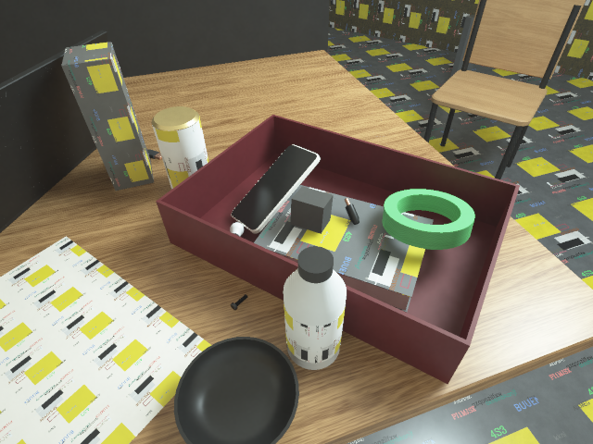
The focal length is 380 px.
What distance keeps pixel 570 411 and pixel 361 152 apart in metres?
1.22

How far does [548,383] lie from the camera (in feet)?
4.20

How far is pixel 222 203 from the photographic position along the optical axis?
583 mm

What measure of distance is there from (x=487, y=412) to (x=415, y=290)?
3.369 ft

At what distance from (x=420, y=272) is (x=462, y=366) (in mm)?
123

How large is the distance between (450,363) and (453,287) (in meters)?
0.13

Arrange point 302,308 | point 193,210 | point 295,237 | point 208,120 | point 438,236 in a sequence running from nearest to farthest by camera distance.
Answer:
point 302,308, point 438,236, point 295,237, point 193,210, point 208,120

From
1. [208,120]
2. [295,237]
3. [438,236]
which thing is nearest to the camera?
[438,236]

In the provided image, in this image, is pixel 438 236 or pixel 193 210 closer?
pixel 438 236

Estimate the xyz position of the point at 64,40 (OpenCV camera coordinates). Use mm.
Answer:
(-516, -405, 854)

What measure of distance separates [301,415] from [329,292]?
130mm

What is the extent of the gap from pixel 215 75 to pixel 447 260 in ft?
2.38

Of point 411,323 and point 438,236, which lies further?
point 438,236

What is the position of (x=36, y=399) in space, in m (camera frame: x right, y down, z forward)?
(-0.255, 0.174, 0.376)

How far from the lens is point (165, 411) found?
366 millimetres

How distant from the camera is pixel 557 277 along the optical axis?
1.557ft

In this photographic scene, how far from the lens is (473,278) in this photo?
1.548ft

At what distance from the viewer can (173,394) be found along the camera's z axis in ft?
1.24

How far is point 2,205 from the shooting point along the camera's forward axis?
53.1 cm

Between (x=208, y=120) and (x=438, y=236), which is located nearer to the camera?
(x=438, y=236)

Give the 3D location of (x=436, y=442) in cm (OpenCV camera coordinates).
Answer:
(42.2, 66.4, 115.4)

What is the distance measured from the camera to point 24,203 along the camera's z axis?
573 mm

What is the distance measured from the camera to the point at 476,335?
0.42 metres
